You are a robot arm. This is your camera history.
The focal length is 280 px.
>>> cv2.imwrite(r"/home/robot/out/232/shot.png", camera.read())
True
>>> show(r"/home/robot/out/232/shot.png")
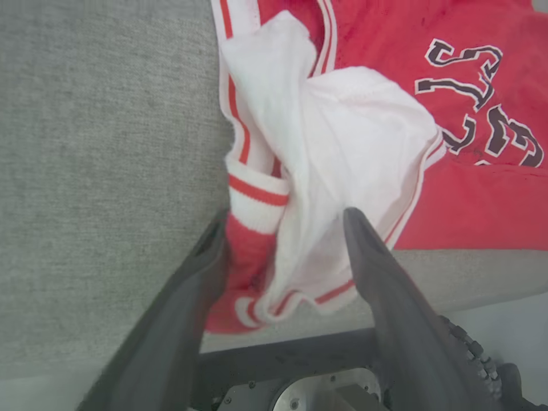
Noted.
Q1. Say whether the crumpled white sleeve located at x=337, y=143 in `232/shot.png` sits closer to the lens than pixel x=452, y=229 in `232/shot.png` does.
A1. Yes

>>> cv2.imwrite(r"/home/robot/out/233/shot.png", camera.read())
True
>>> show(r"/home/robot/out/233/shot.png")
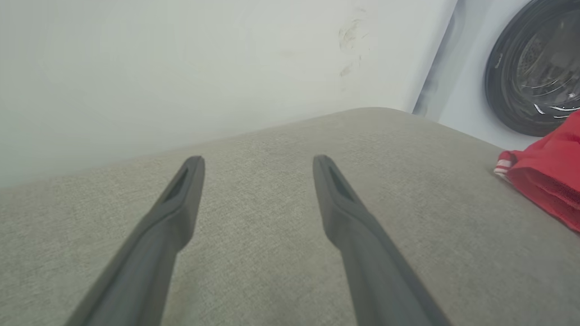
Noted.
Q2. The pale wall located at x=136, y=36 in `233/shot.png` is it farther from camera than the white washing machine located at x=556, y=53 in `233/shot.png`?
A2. No

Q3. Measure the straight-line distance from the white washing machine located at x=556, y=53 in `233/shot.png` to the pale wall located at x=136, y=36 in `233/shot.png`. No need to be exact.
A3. About 119cm

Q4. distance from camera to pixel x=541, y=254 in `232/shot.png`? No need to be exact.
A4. About 25cm

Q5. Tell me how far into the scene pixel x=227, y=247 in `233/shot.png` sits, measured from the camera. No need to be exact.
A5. About 19cm

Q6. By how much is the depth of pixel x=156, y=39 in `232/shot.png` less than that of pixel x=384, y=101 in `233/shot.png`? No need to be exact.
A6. 78cm

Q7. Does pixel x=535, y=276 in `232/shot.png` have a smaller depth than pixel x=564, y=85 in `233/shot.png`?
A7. Yes

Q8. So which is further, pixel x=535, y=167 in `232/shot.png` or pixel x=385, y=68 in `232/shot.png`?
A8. Pixel x=535, y=167 in `232/shot.png`

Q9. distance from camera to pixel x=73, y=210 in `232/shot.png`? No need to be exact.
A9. About 13cm

